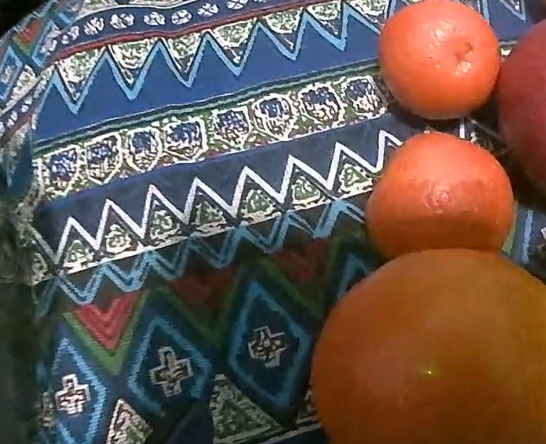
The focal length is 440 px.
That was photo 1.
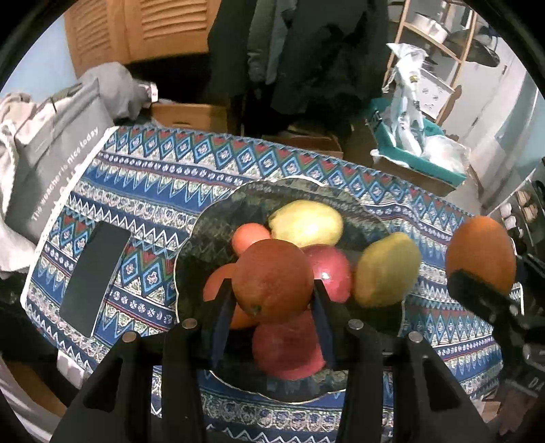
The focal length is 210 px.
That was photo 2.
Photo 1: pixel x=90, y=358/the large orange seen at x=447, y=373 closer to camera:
the large orange seen at x=447, y=373
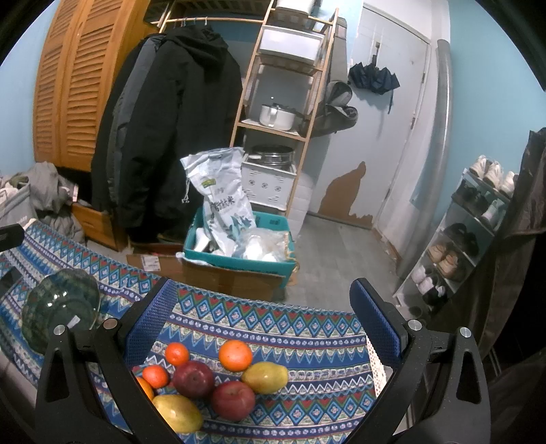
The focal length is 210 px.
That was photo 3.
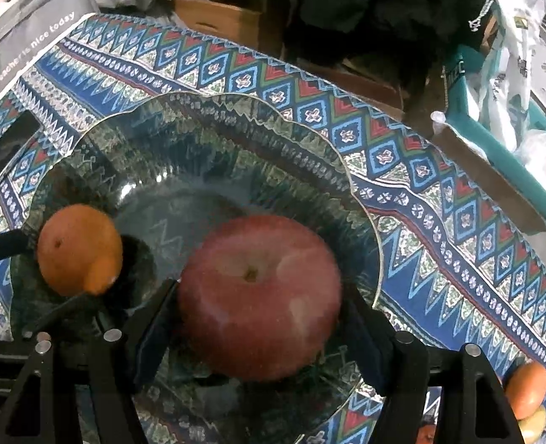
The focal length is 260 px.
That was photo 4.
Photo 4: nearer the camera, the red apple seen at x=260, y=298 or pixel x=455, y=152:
the red apple seen at x=260, y=298
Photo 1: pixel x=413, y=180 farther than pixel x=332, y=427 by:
1.0 inches
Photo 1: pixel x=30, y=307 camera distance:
5.6 inches
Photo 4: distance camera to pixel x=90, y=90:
8.6 inches
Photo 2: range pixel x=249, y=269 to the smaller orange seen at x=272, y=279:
0.5 inches
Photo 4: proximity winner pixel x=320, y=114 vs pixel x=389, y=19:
pixel x=320, y=114
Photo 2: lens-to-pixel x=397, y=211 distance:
10.4 inches
